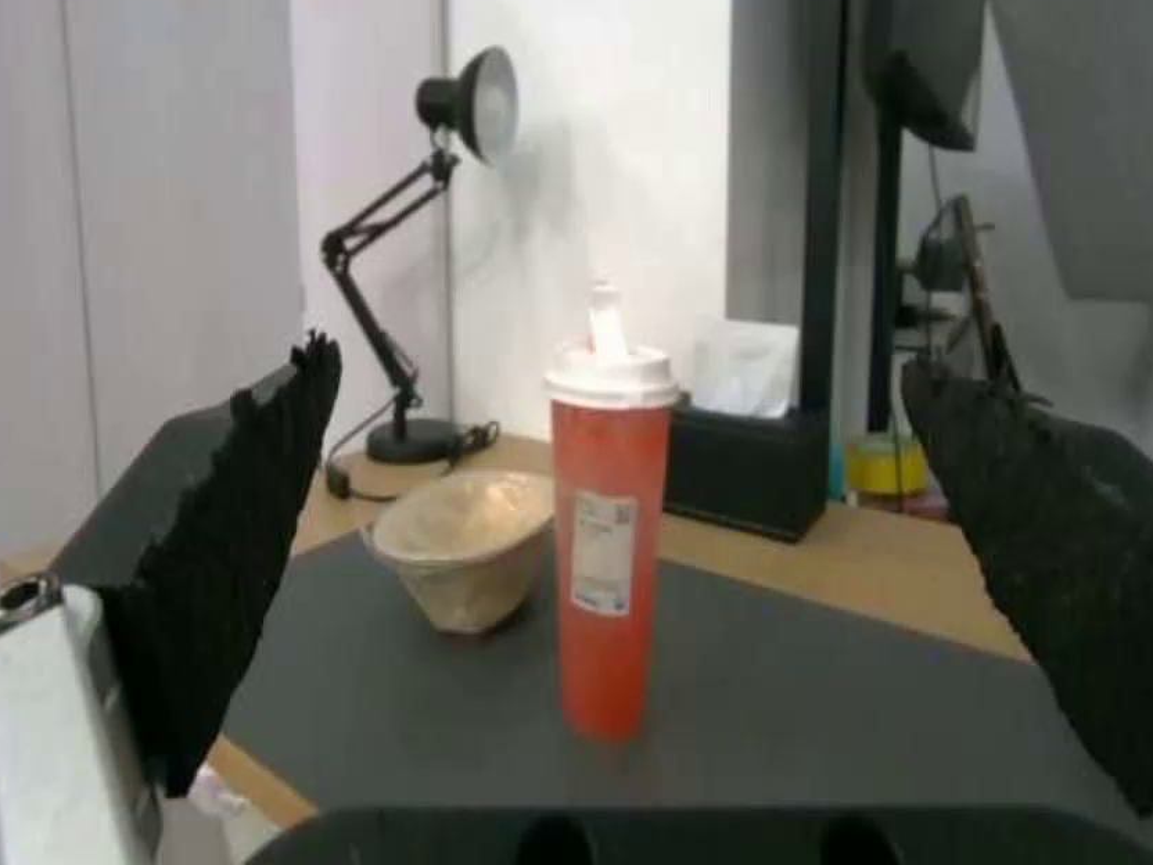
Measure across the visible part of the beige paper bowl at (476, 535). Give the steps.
Real size ≈ 13.9 cm
Opposite edges: (432, 482), (527, 595)
Apparent size = sqrt((527 - 432)^2 + (595 - 482)^2) = 148 px
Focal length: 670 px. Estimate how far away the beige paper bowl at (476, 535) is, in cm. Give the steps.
Distance = focal length * real size / apparent size = 670 * 13.9 / 148 = 62.9 cm
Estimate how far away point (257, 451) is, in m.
0.093
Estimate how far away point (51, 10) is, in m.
1.049
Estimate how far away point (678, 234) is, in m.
0.971
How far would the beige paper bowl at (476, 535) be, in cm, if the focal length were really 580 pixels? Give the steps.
Distance = focal length * real size / apparent size = 580 * 13.9 / 148 = 54.5 cm
